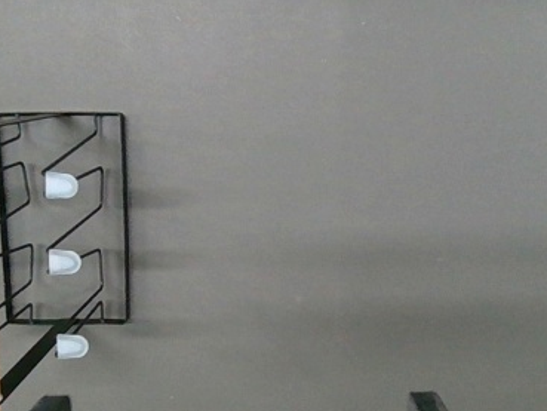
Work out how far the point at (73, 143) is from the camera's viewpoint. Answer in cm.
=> Around 59.1 centimetres.
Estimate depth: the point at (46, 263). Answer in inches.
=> Estimated at 24.2 inches.
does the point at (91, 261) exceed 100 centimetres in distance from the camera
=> No.
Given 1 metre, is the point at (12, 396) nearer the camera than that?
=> Yes.
